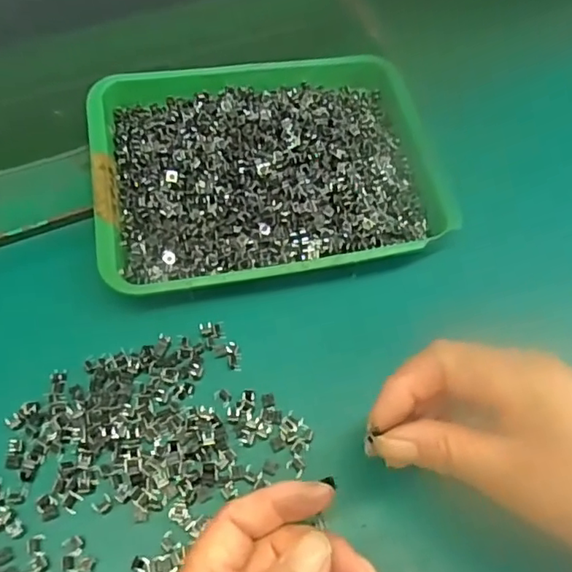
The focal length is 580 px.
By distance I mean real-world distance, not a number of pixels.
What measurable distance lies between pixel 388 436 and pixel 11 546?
0.179 metres

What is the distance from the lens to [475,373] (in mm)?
225

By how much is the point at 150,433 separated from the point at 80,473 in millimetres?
37

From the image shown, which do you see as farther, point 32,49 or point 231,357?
point 32,49

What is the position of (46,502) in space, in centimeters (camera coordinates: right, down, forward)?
(-11.3, 10.2, 27.1)

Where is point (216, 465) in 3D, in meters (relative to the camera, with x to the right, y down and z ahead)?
(-0.034, 0.089, 0.284)

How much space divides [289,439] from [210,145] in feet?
0.625

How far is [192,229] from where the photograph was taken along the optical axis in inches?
13.51

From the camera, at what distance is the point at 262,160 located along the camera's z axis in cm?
36.6

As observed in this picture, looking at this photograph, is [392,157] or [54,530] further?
[392,157]

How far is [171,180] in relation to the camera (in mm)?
350

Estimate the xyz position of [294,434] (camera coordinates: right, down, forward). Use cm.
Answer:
(0.4, 7.6, 29.3)

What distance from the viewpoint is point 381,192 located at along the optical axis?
36.6 cm

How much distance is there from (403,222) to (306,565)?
8.53 inches

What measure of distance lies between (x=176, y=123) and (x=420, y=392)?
0.788 feet

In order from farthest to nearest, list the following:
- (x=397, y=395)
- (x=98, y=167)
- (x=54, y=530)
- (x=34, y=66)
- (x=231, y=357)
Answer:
(x=34, y=66) > (x=98, y=167) > (x=231, y=357) > (x=54, y=530) > (x=397, y=395)

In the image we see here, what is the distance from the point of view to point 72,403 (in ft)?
0.982

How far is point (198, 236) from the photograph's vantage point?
1.120ft

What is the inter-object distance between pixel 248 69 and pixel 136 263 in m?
0.167

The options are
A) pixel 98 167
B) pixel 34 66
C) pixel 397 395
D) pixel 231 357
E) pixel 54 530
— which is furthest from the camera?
pixel 34 66

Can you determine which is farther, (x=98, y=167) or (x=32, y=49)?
(x=32, y=49)

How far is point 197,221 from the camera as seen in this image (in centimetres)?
34.5

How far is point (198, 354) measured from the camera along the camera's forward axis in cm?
31.7
